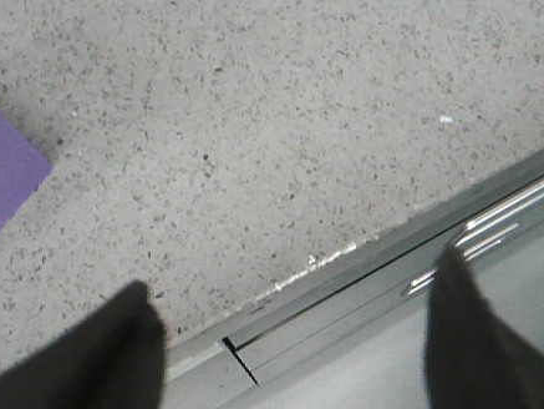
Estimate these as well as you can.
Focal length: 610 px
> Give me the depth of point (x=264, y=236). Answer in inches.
9.7 inches
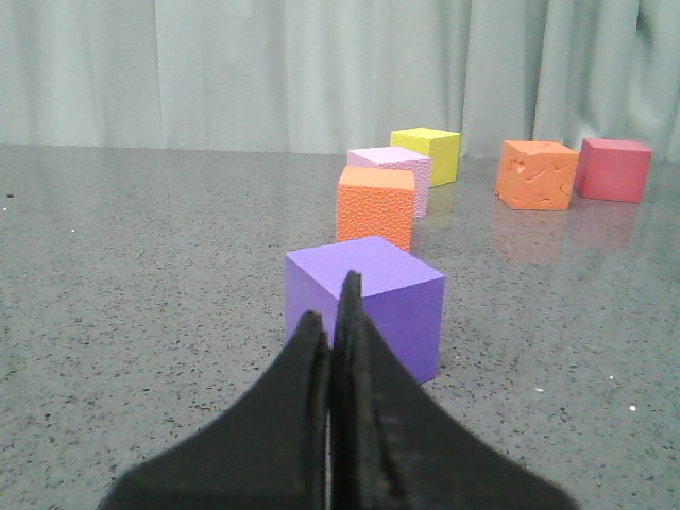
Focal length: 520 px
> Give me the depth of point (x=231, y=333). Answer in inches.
12.1 inches
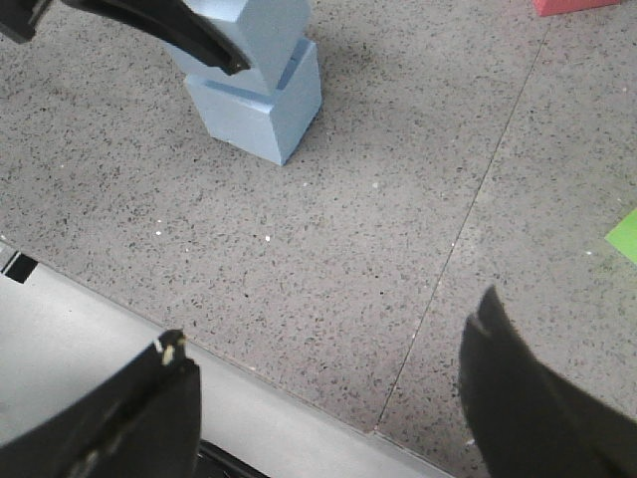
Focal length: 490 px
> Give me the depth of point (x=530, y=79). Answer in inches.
13.8 inches
